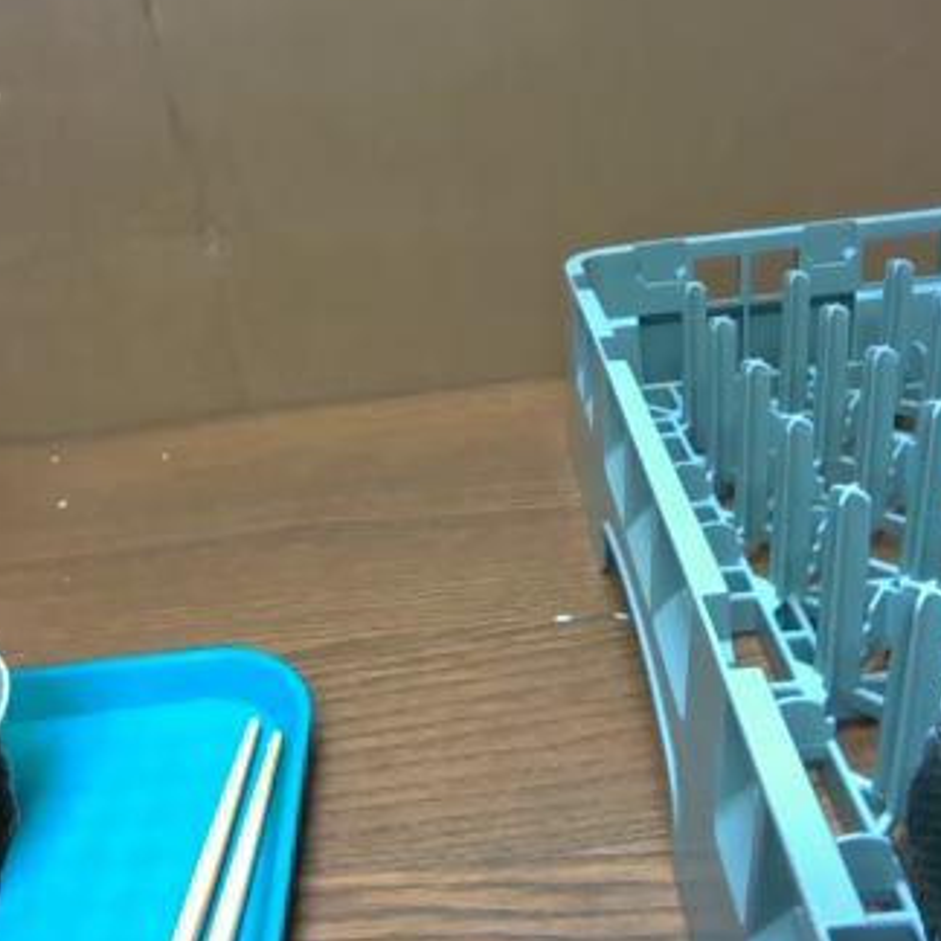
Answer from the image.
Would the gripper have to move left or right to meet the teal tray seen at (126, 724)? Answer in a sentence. To reach the teal tray, the hand has to go left.
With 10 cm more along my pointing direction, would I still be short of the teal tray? Yep
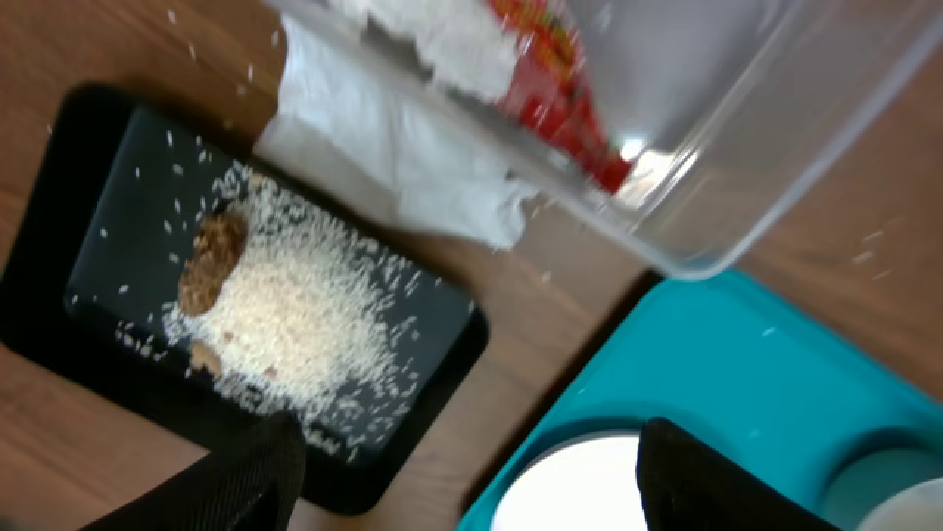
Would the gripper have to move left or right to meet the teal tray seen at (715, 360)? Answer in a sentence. To reach the teal tray, the hand has to go right.
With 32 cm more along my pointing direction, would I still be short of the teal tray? Nope
